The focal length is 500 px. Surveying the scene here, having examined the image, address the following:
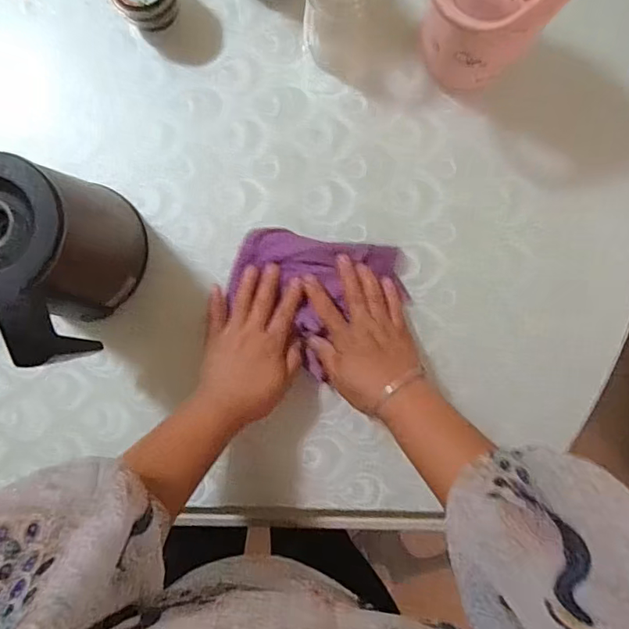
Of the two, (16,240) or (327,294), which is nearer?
(16,240)

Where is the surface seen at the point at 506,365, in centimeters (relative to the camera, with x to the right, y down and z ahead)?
(20.1, 5.3, 55.4)

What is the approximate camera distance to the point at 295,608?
319mm

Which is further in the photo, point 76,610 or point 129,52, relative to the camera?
point 129,52

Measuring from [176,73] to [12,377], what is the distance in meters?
0.386

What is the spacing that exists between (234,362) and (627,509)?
319 mm

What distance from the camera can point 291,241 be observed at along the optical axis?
20.57 inches

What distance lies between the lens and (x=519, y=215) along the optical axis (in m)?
0.552

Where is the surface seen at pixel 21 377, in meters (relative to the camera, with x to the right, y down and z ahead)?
(-0.327, 0.070, 0.525)

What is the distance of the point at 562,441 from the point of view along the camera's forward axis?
0.527m

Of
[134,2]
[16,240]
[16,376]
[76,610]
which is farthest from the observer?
[16,376]

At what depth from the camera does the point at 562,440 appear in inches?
20.81

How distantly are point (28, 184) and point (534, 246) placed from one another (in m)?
0.492

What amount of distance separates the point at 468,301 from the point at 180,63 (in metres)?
0.410

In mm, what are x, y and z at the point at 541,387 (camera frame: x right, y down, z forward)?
(235, 75, 549)

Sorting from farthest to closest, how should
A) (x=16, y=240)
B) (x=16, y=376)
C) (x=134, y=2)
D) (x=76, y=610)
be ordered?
(x=16, y=376), (x=134, y=2), (x=16, y=240), (x=76, y=610)

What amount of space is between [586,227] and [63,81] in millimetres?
589

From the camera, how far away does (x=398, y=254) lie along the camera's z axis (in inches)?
21.14

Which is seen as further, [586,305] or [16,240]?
[586,305]

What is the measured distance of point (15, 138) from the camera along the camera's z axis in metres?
0.518

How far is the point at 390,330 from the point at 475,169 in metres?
0.197

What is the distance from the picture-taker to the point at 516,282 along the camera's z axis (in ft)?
1.830

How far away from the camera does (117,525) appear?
0.965 feet
